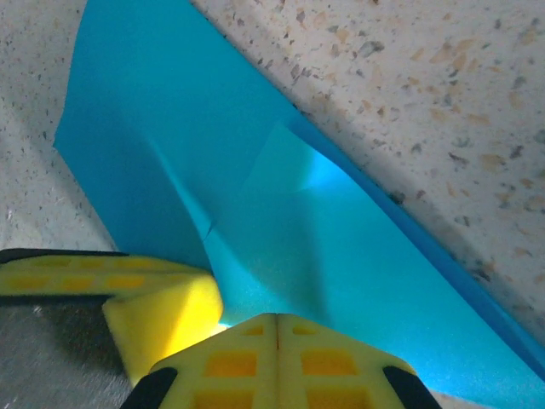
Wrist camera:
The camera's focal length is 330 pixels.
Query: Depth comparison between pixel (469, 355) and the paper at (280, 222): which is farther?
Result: The paper at (280, 222).
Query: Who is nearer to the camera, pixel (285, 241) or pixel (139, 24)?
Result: Pixel (285, 241).
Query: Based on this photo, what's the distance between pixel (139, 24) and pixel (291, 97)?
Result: 7.1 cm.
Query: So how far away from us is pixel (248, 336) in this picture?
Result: 7.7 cm.
